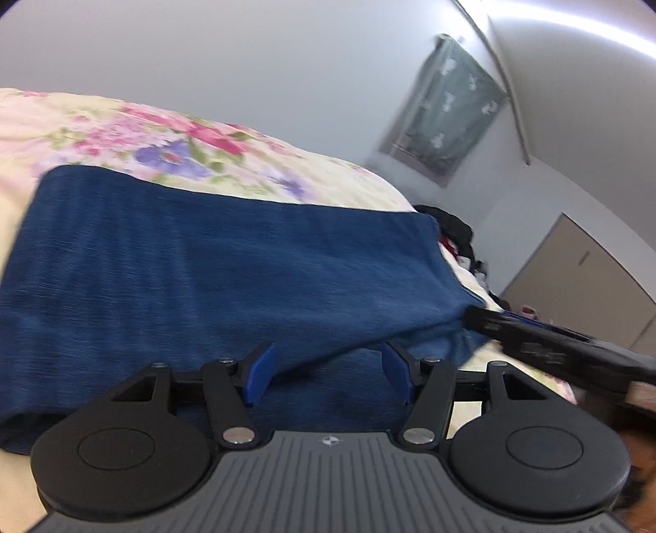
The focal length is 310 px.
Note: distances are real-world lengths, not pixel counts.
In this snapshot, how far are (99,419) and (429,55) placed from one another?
2.264 meters

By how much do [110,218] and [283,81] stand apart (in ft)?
5.347

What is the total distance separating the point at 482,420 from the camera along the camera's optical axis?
60mm

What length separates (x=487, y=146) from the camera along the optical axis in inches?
89.16

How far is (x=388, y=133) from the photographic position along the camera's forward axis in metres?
1.915

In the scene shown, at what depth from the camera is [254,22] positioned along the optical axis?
1161mm

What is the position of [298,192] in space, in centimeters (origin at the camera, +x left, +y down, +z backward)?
(4.8, -12.7, -47.5)

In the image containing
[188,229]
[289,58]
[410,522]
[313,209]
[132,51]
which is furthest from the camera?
[289,58]

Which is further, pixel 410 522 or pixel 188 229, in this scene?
pixel 188 229

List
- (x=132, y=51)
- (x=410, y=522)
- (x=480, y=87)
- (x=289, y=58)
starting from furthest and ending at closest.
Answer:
(x=480, y=87)
(x=289, y=58)
(x=132, y=51)
(x=410, y=522)

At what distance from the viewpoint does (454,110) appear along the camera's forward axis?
1915mm

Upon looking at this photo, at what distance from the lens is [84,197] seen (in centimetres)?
17.9

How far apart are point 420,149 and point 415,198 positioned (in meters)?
0.437

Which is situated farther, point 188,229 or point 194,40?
point 194,40

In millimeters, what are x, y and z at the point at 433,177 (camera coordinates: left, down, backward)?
(-857, -772, -2308)

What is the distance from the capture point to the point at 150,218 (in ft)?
0.727

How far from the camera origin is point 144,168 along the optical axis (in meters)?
0.308

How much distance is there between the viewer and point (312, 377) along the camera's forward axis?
17.7cm

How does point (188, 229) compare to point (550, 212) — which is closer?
point (188, 229)

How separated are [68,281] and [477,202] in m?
3.104

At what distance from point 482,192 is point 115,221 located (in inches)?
118.98

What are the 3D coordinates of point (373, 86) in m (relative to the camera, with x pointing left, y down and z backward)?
(-0.279, -1.165, -1.651)

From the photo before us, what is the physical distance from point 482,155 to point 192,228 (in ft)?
8.953
